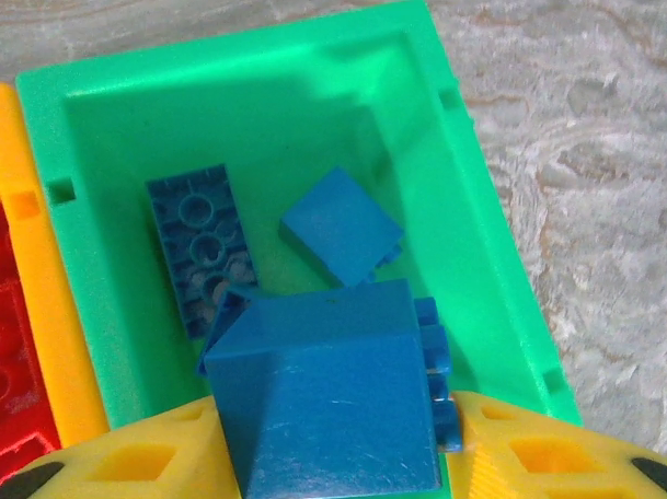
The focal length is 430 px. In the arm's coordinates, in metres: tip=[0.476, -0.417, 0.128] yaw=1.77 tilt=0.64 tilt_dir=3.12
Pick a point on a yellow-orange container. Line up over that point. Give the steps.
Yellow-orange container: pixel (35, 278)
Where the gripper would land: (342, 418)
Gap right in the picture ≈ -0.074 m
Gap up in the picture ≈ 0.032 m
Picture right, in the arm's axes = (cos(yaw), sin(yaw)) = (cos(1.77), sin(1.77)) = (-0.198, 0.980)
Picture up, in the arm's axes = (-sin(yaw), cos(yaw)) = (-0.980, -0.198)
Move = gap right × picture right + gap up × picture up = -0.074 × (-0.198, 0.980) + 0.032 × (-0.980, -0.198) = (-0.017, -0.079) m
Target = tip + move = (0.476, -0.417) + (-0.017, -0.079) = (0.459, -0.496) m
Length of the move = √((-0.017)² + (-0.079)²) = 0.081 m
Already lined up (within 0.02 m)? 0.081 ≥ 0.02, so no
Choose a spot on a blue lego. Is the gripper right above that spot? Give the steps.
Blue lego: pixel (331, 398)
Where the gripper would land: (342, 418)
Gap right in the picture ≈ -0.005 m
Gap up in the picture ≈ 0.007 m
Picture right, in the arm's axes = (cos(yaw), sin(yaw)) = (cos(1.77), sin(1.77)) = (-0.198, 0.980)
Picture up, in the arm's axes = (-sin(yaw), cos(yaw)) = (-0.980, -0.198)
Move = gap right × picture right + gap up × picture up = -0.005 × (-0.198, 0.980) + 0.007 × (-0.980, -0.198) = (-0.006, -0.006) m
Target = tip + move = (0.476, -0.417) + (-0.006, -0.006) = (0.470, -0.423) m
Length of the move = √((-0.006)² + (-0.006)²) = 0.008 m
Lined up (within 0.02 m)? 0.008 < 0.02, so yes
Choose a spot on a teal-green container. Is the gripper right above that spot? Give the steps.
Teal-green container: pixel (462, 180)
Where the gripper would land: (342, 418)
Gap right in the picture ≈ 0.040 m
Gap up in the picture ≈ 0.063 m
Picture right, in the arm's axes = (cos(yaw), sin(yaw)) = (cos(1.77), sin(1.77)) = (-0.198, 0.980)
Picture up, in the arm's axes = (-sin(yaw), cos(yaw)) = (-0.980, -0.198)
Move = gap right × picture right + gap up × picture up = 0.040 × (-0.198, 0.980) + 0.063 × (-0.980, -0.198) = (-0.070, 0.027) m
Target = tip + move = (0.476, -0.417) + (-0.070, 0.027) = (0.406, -0.390) m
Length of the move = √((-0.070)² + 0.027²) = 0.075 m
Lined up (within 0.02 m)? 0.075 ≥ 0.02, so no
